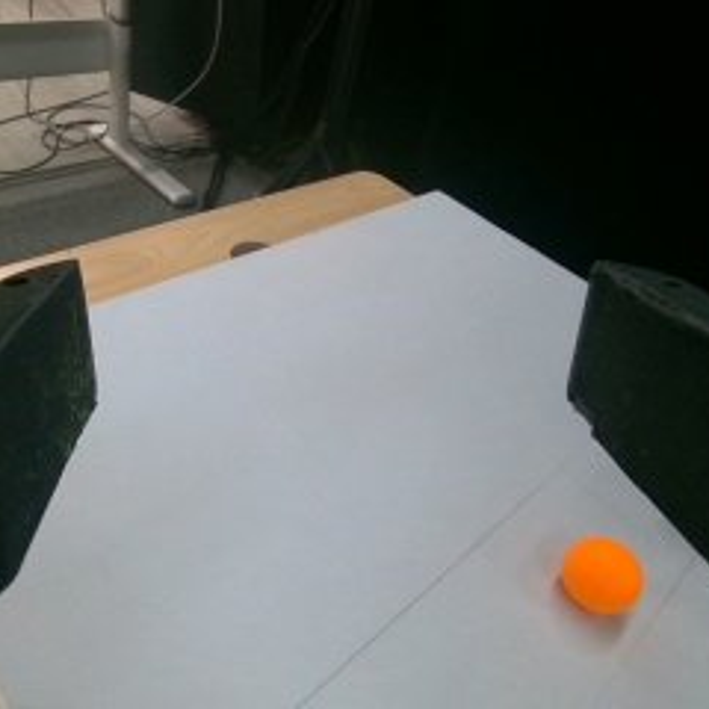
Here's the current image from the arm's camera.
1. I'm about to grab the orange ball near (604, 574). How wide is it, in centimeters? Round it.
~4 centimeters.
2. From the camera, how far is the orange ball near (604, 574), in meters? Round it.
~0.34 meters.
